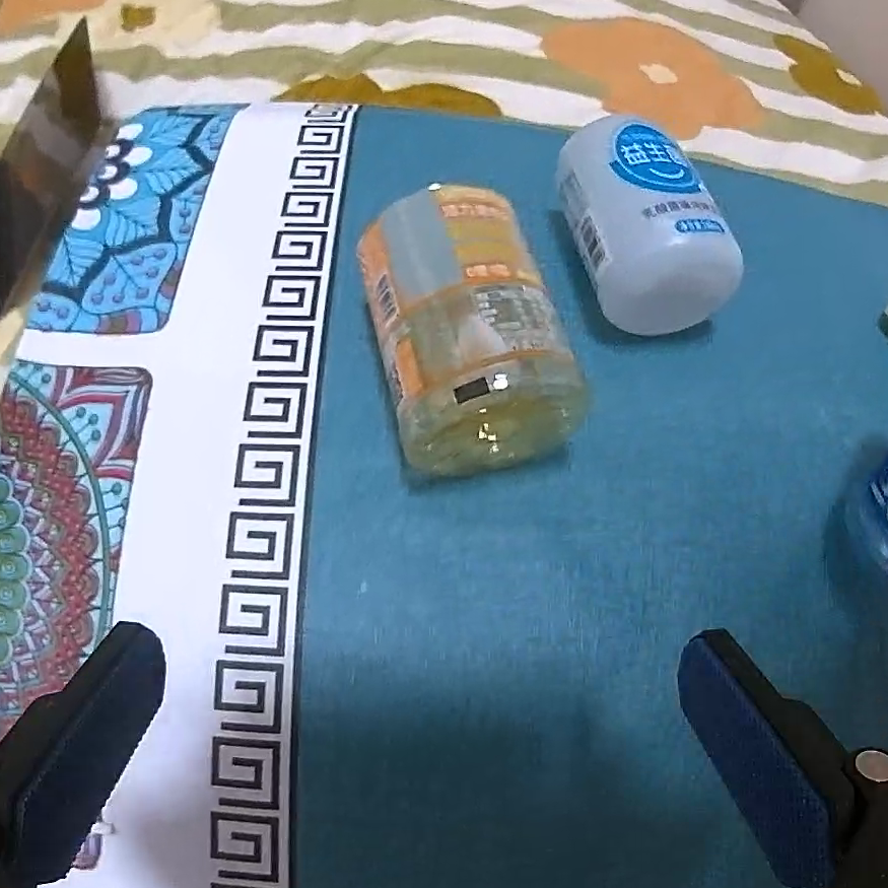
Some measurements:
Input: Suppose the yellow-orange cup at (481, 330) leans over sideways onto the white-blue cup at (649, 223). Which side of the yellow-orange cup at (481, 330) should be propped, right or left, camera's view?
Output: Right.
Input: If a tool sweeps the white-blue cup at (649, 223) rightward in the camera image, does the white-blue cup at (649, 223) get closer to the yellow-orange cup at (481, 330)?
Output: No.
